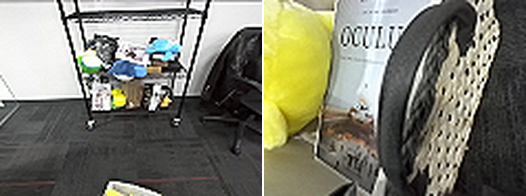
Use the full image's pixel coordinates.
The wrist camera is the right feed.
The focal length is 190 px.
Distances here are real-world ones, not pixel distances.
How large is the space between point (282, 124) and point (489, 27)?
280 millimetres

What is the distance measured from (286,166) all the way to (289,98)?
3.73 inches

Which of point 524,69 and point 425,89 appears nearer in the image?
point 425,89

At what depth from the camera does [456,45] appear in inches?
5.87

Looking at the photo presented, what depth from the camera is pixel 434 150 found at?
0.546 ft

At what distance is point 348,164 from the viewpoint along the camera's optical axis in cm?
26.2

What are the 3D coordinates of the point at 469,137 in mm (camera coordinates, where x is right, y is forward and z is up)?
(100, 260, -53)

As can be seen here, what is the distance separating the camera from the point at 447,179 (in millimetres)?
222

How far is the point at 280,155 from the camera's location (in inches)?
10.92

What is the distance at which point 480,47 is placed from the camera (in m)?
0.209

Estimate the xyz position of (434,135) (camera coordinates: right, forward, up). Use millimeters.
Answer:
(32, 158, -31)

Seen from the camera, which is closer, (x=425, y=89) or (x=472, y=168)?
(x=425, y=89)

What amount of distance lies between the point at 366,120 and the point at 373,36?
10.4 centimetres

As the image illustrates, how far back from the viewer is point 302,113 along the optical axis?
274mm

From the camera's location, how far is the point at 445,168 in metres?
0.206

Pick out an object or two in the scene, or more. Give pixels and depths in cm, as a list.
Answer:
- yellow plush (265, 67): 22.1 cm
- printed package (359, 91): 24.9 cm

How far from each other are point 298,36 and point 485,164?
283mm
